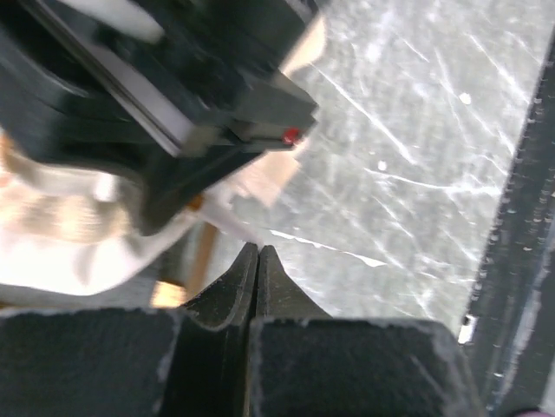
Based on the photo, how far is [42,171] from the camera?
0.401 ft

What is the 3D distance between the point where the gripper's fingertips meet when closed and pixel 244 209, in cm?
13.8

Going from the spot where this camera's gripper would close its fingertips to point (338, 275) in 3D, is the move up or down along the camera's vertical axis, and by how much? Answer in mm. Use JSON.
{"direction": "down", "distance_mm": 41}

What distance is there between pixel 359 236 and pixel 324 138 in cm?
9.3

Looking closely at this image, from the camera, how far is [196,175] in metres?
0.138

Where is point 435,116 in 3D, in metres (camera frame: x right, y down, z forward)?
(0.148, -0.087, 0.313)

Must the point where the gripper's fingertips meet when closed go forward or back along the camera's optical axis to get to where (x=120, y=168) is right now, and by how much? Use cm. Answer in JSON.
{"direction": "back", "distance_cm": 6.7}

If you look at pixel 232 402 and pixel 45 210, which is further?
pixel 45 210

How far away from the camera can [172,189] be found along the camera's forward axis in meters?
0.136

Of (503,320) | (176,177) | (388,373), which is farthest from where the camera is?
(503,320)

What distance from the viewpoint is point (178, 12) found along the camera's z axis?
6.2 cm

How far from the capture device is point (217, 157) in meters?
0.132

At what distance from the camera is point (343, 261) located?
12.04 inches

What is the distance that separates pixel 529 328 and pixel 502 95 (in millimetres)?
238

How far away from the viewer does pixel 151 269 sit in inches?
7.82

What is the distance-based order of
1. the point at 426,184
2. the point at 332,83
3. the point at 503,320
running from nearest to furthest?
the point at 332,83 < the point at 426,184 < the point at 503,320

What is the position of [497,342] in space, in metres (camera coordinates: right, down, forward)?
(0.226, 0.135, 0.343)

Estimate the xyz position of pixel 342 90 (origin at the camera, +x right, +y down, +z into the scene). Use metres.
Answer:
(0.058, -0.104, 0.294)

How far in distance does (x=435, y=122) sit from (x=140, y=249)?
0.279 m

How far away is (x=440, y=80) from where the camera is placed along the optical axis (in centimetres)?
31.2

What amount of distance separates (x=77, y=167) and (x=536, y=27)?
427mm

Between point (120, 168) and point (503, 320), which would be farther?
point (503, 320)

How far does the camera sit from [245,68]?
6.6 cm

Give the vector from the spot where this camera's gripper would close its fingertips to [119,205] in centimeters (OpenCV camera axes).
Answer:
(-6.7, -2.0, 0.8)

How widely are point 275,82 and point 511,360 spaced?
404 millimetres

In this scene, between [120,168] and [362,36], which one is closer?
[120,168]

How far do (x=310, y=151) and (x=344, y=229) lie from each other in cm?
7.6
